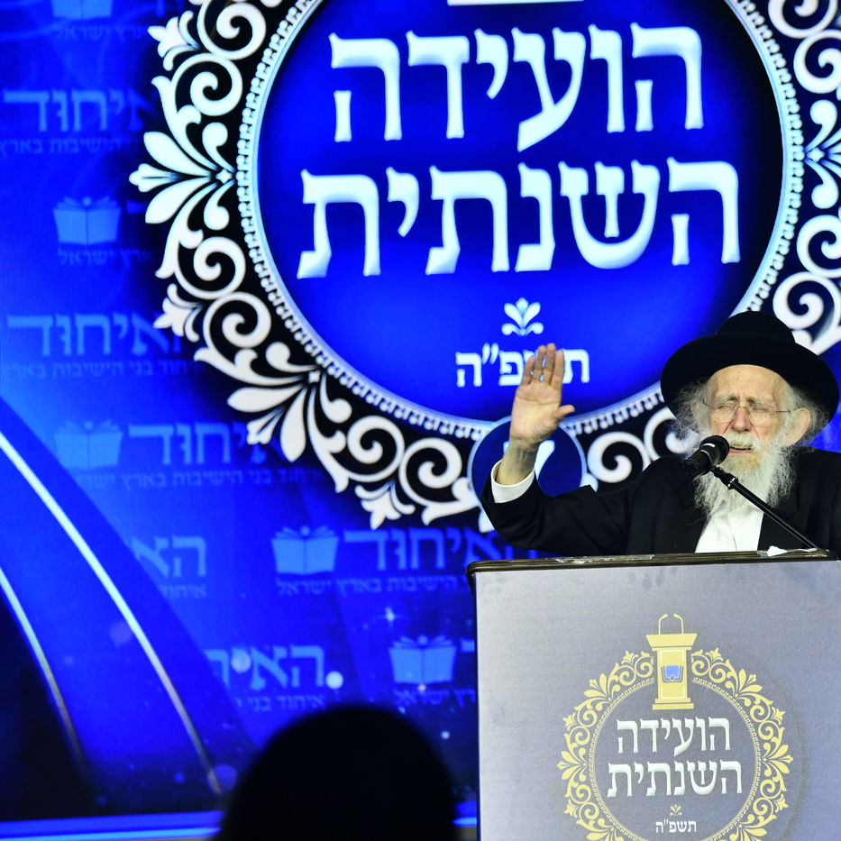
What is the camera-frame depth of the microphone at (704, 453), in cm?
760.0
